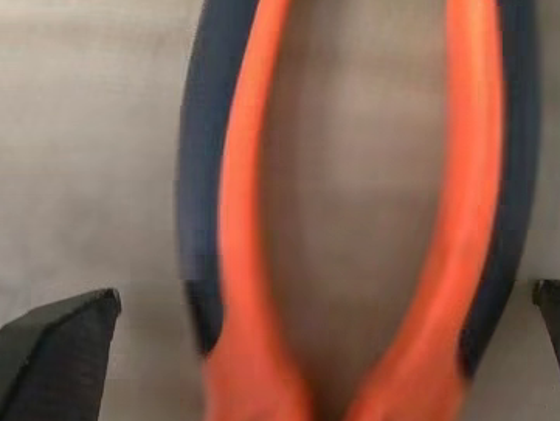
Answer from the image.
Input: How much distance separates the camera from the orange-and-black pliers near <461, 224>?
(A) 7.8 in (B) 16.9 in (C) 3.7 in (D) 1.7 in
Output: C
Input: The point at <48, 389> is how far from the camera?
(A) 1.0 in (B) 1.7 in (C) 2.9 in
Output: C
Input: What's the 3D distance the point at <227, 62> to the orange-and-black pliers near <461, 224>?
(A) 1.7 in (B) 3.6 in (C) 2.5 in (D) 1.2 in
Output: A
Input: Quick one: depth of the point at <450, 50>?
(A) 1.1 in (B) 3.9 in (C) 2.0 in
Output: B
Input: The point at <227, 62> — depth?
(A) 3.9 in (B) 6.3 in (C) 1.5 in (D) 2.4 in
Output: A
